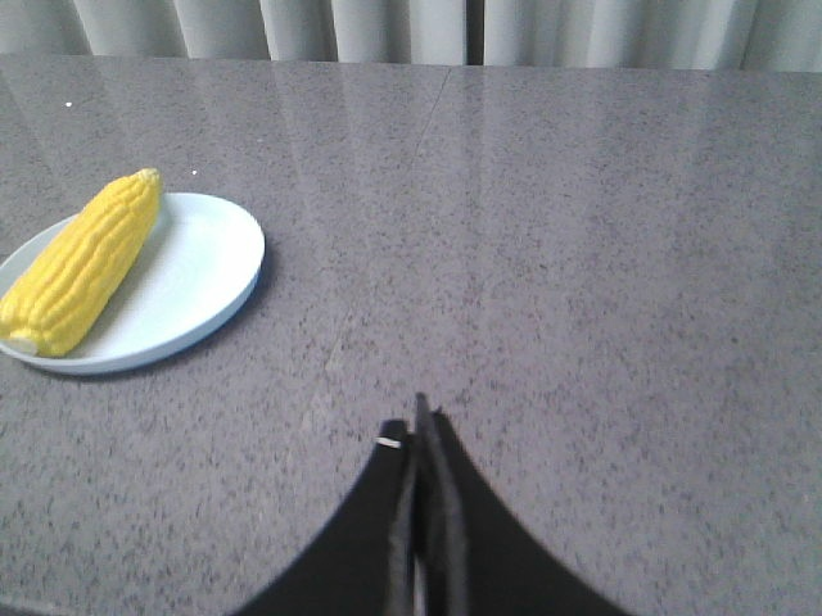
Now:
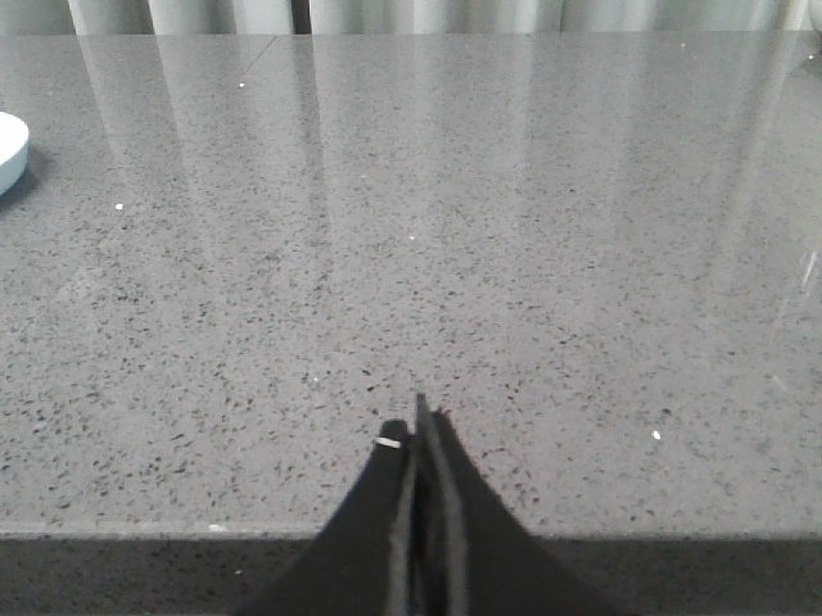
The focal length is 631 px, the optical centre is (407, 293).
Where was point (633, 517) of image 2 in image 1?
out of view
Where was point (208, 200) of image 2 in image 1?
[405, 319]
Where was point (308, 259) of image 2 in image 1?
[491, 408]
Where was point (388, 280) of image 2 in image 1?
[558, 444]
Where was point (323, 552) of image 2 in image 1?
on the gripper
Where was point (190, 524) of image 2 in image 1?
out of view
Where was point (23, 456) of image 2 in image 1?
hidden
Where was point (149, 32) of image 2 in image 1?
[334, 58]
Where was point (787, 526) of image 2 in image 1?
out of view
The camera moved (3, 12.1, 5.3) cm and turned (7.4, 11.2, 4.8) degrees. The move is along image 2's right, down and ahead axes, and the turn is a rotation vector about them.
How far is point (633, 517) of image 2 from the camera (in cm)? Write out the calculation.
In image 1: out of view, so can't triangulate
Depth ≈ 17.1 cm
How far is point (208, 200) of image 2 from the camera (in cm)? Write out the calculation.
In image 1: (405, 319)
Lens distortion: small
Corrected for the turn = (405, 319) rotated by (-7.4, -11.2, -4.8) degrees = (285, 408)
Parallax in y = 408 − 200 = 208 px
Pixels from centre = 408 − 293 = 115 px
Depth = (focal length × move down − pixels from centre × move ahead) / parallax = (631 × 12.1 − 115 × 5.3) / 208 = (7635.1 − 609.5) / 208 = 7025.6 / 208 = 33.8 cm
